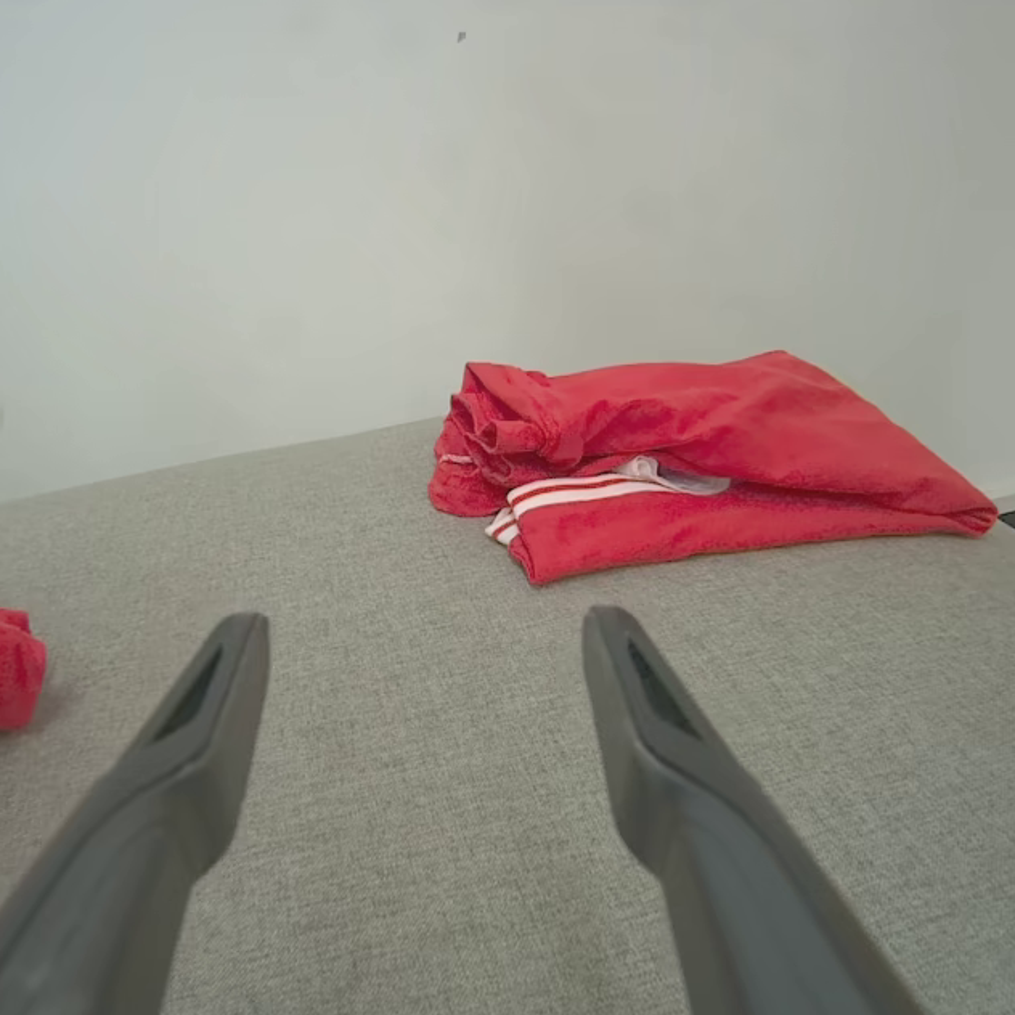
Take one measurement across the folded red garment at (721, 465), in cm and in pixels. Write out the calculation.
Physical span ≈ 21.9 cm
Opposite edges: (432, 476), (941, 457)
Span in the image = √((941 - 432)² + (476 - 457)²) = 509 px
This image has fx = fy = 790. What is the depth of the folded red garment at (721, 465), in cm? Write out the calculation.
Distance = focal length × physical span / span in the image = 790 × 21.9 / 509 = 34.0 cm
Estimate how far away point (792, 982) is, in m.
0.066
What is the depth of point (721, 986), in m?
0.071
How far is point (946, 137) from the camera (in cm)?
62.6
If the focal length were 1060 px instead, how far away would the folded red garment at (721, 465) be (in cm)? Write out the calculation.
Distance = focal length × physical span / span in the image = 1060 × 21.9 / 509 = 45.6 cm
